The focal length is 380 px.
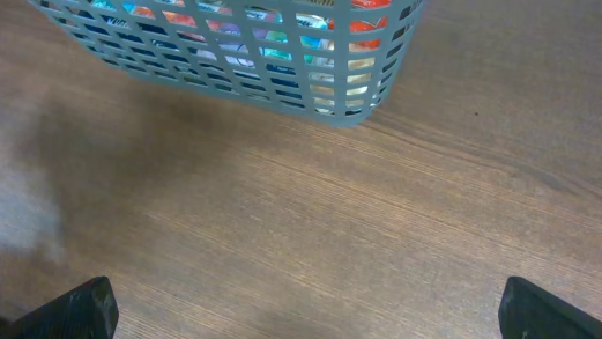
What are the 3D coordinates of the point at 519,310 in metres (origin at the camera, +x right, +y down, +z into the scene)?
(0.051, 0.033, 0.086)

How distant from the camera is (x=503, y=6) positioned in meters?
0.460

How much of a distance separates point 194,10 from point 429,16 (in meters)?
0.321

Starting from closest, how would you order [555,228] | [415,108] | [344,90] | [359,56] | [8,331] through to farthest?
[8,331] → [359,56] → [344,90] → [555,228] → [415,108]

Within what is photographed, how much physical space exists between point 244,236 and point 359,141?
0.160 meters

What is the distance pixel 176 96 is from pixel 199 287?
0.226 metres

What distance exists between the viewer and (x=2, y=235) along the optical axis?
1.353 ft

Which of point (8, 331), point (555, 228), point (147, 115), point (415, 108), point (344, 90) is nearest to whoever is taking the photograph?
point (8, 331)

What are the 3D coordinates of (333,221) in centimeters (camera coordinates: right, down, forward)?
(3.3, 5.3, 38.3)

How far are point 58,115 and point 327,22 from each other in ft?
1.268

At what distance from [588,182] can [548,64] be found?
0.478 feet

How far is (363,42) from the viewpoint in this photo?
0.268 meters

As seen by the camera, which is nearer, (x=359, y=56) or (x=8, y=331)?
(x=8, y=331)

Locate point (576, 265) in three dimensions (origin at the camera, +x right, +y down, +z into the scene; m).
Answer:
(0.259, 0.090, 0.346)

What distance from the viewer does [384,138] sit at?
1.347ft

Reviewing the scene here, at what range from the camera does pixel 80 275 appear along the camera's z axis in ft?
1.275

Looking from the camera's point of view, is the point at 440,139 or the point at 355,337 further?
the point at 440,139

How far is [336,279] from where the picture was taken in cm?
36.3

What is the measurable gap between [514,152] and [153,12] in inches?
14.60

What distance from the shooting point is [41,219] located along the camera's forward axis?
41.5cm

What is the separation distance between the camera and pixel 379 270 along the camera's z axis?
362mm

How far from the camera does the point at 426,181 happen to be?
389mm
